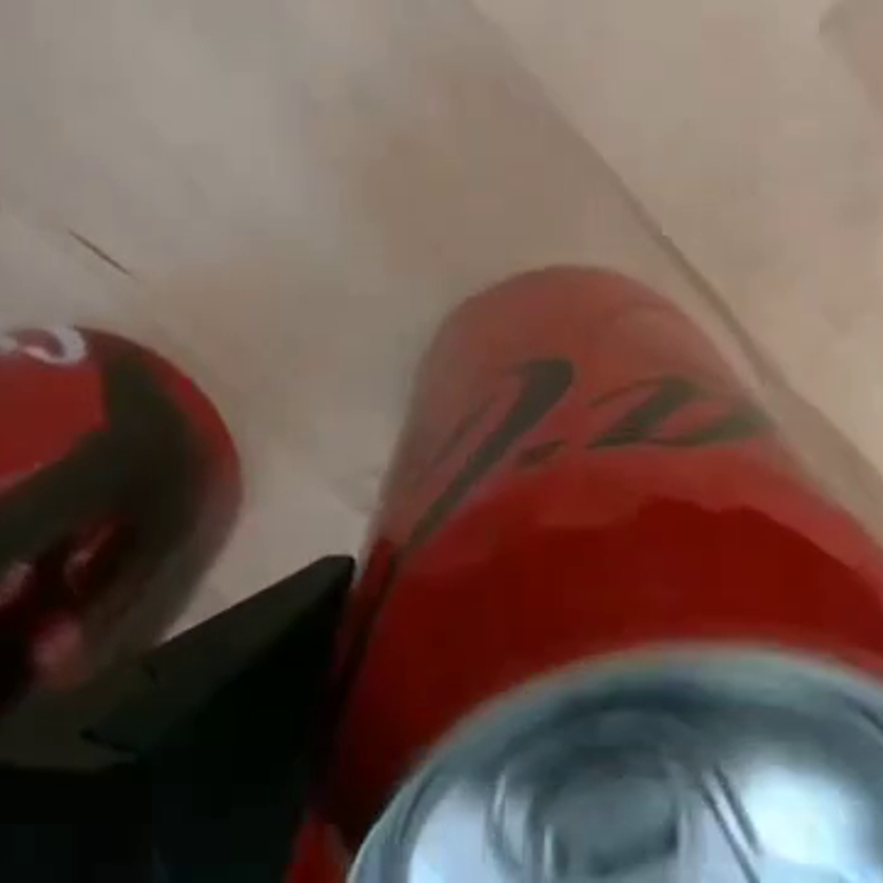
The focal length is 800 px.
Query: Relative to the gripper, how far over to the left or right is the can seen at (1, 499)?
Options: right 87 millimeters | left 87 millimeters
Result: left 87 millimeters
Query: How much reach is still needed along the approach axis to get level with the can seen at (1, 499), in mm?
Result: 6 millimeters.
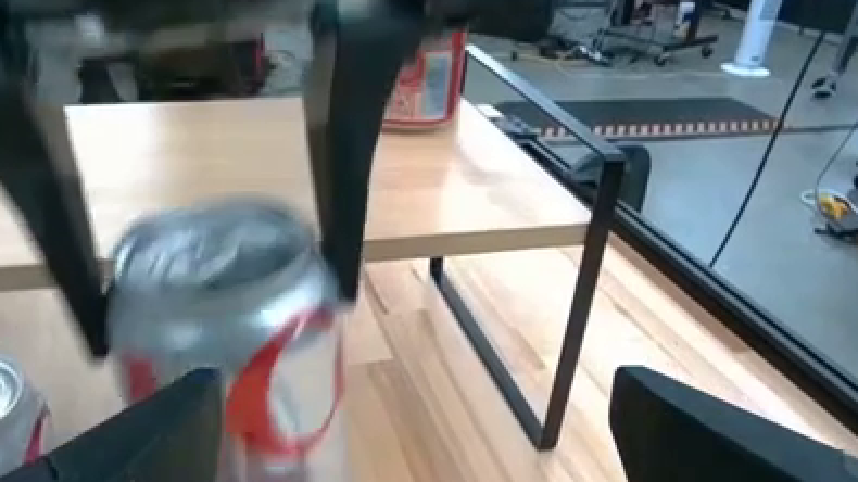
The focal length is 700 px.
Query: Relative to the gripper, how far over to the left or right is the Diet Coke can seen at (226, 300)?
Options: right 44 millimeters | left 44 millimeters
Result: left 44 millimeters
Query: How much reach is still needed along the approach axis to get level with the Diet Coke can seen at (226, 300)?
Options: 152 millimeters | 100 millimeters | 66 millimeters
Result: 66 millimeters
